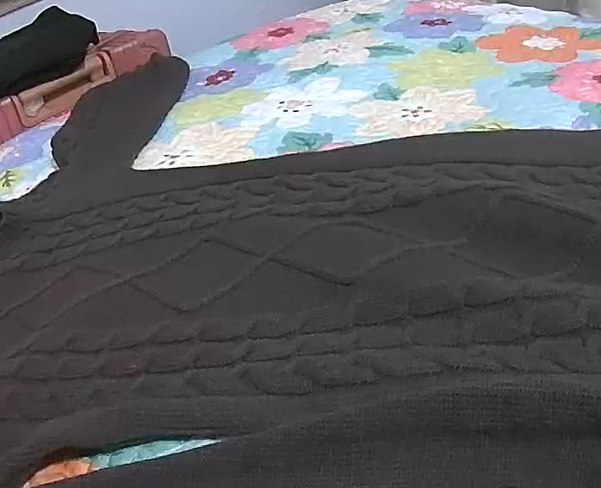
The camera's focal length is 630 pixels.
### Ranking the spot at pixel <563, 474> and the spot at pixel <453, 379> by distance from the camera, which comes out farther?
The spot at pixel <453, 379>.

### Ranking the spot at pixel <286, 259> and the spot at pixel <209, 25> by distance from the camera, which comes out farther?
The spot at pixel <209, 25>.

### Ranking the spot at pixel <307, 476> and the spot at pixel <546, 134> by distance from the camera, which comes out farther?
The spot at pixel <546, 134>.

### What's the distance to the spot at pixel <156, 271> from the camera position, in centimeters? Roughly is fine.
48 cm.

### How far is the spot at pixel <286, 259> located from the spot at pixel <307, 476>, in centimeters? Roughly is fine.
18 cm.

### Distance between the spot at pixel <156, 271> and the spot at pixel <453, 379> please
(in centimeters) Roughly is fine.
25 cm.

